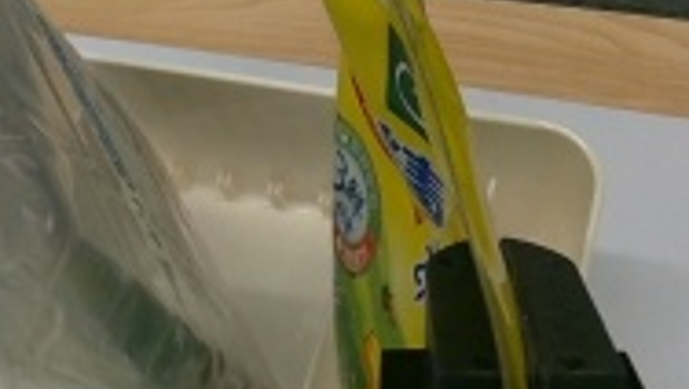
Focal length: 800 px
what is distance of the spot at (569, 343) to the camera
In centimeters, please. About 8.3 cm.
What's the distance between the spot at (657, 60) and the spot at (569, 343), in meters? About 0.362 m.
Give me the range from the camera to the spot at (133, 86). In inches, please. About 13.2 in.
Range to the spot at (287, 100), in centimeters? About 30.9 cm.
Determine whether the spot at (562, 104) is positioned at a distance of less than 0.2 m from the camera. No.
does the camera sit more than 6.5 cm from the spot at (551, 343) Yes.
